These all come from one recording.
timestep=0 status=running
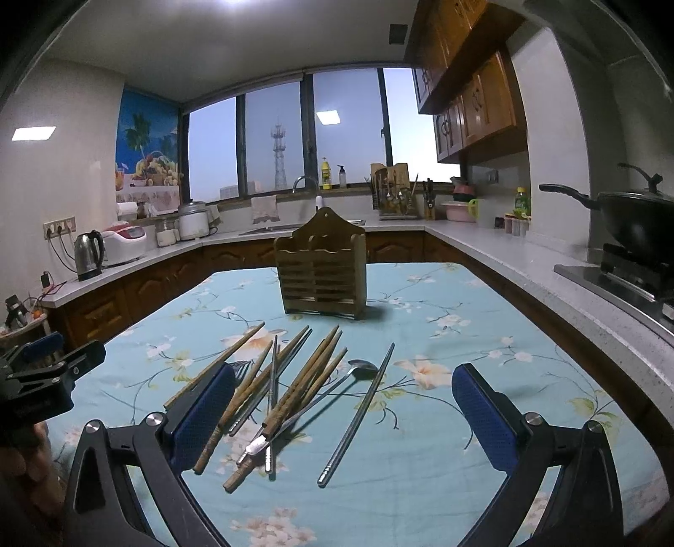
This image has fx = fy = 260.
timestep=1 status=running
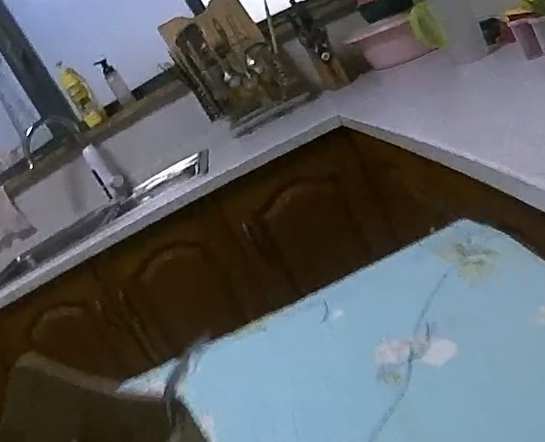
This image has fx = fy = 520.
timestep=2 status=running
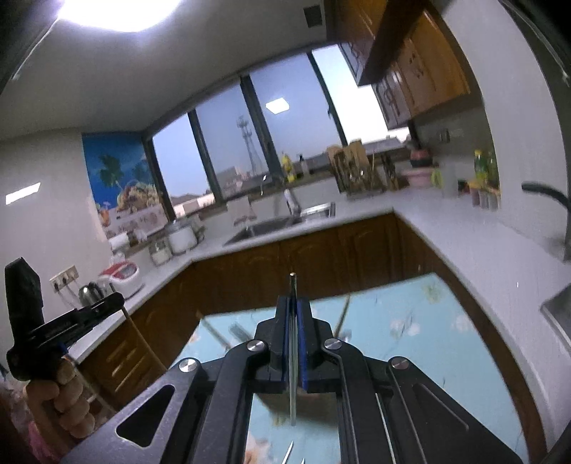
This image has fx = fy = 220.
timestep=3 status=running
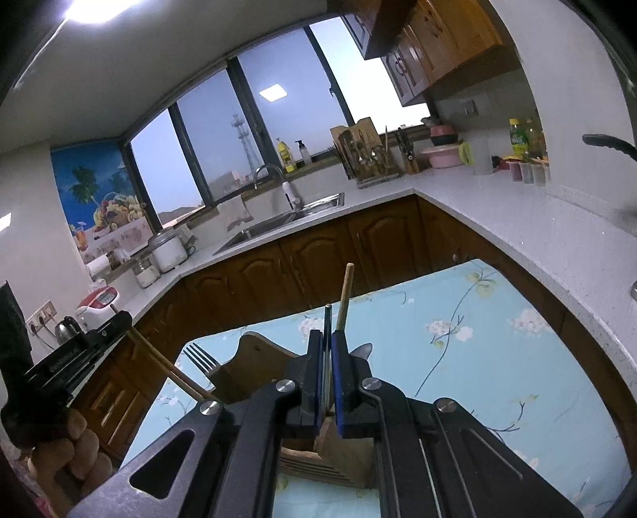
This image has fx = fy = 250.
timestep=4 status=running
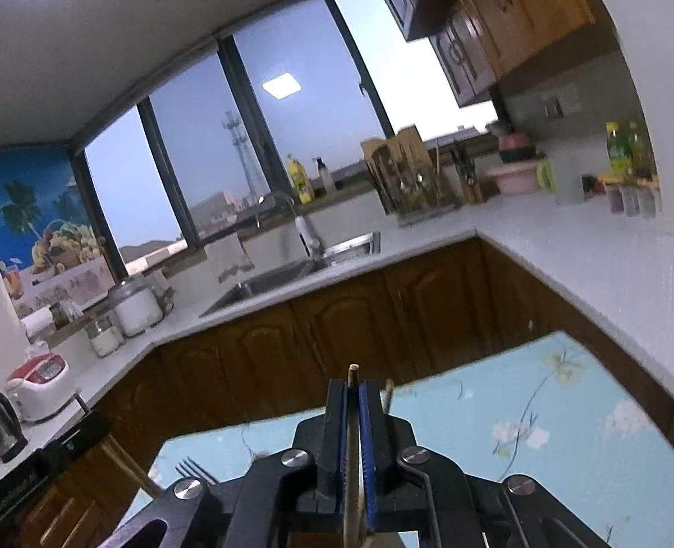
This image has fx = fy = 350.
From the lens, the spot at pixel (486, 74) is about 99 cm away.
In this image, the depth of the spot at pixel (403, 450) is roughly 8 cm.
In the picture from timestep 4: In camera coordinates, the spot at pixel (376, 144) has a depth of 137 cm.
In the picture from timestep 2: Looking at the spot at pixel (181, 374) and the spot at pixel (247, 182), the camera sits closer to the spot at pixel (181, 374).
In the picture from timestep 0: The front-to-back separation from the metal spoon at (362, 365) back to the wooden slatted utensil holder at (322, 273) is 13 cm.
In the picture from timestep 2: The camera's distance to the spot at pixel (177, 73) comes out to 108 cm.
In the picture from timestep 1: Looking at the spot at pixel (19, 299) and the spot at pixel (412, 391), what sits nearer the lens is the spot at pixel (412, 391).
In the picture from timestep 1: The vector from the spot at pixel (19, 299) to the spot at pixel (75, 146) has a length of 58 cm.
